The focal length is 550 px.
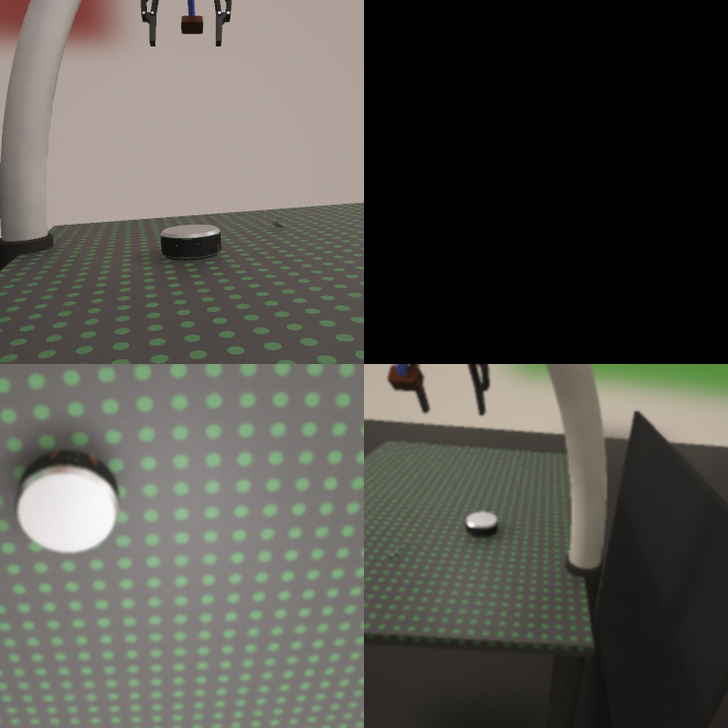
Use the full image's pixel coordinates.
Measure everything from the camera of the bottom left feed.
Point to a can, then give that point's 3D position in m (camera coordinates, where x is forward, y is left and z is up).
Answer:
(67,501), at (0.423, 0.089, 0.036)

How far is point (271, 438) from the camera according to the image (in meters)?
0.444

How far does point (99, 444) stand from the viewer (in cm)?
43.3

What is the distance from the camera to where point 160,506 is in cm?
47.7

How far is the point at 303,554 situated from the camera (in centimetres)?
52.7

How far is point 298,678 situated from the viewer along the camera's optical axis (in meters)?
0.653

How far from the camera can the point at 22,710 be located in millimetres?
657

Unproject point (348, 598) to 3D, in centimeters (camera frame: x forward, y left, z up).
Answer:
(57.0, -18.0, -5.3)

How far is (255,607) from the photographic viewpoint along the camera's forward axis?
56.7 cm

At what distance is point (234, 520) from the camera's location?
49.4cm
